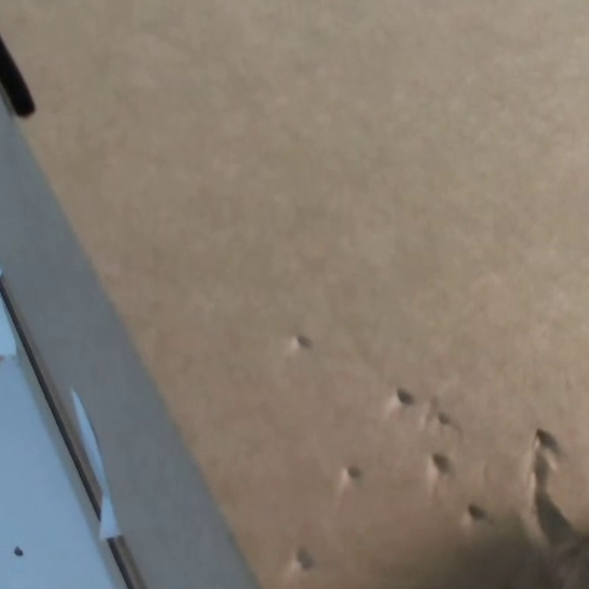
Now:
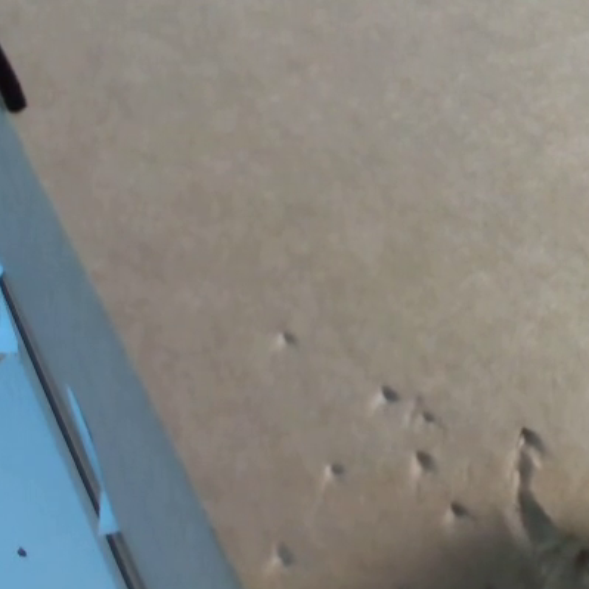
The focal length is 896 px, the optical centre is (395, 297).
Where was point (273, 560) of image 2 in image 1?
[293, 564]
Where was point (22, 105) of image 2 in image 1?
[31, 109]
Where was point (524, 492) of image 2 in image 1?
[541, 494]
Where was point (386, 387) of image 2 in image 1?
[400, 390]
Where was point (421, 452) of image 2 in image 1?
[437, 454]
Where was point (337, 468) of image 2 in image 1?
[354, 471]
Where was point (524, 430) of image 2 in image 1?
[539, 432]
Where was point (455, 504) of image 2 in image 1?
[472, 506]
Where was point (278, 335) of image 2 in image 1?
[292, 339]
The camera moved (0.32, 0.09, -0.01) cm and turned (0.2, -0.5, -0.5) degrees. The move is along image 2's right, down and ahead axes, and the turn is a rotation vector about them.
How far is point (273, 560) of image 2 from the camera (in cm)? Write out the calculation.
Same point in image 1: (293, 564)
Lens distortion: small
With the camera's turn undone = (293, 564) rotated by (-0.2, 0.5, 0.5) degrees = (298, 566)
Disparity in x = 298 − 273 = 25 px
Pixels from centre = 298 − 395 = -97 px
Depth = (focal length × move right − pixels from centre × move ahead) / disparity = (896 × 0.32 − (-97) × (-0.01)) / 25 = (286.72 − 0.97) / 25 = 285.75 / 25 = 11.4 cm
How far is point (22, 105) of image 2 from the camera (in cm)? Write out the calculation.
Same point in image 1: (31, 109)
Lens distortion: small
With the camera's turn undone = (31, 109) rotated by (-0.2, 0.5, 0.5) degrees = (42, 110)
Disparity in x = 42 − 22 = 20 px
Pixels from centre = 42 − 395 = -353 px
Depth = (focal length × move right − pixels from centre × move ahead) / disparity = (896 × 0.32 − (-353) × (-0.01)) / 20 = (286.72 − 3.53) / 20 = 283.19 / 20 = 14.2 cm
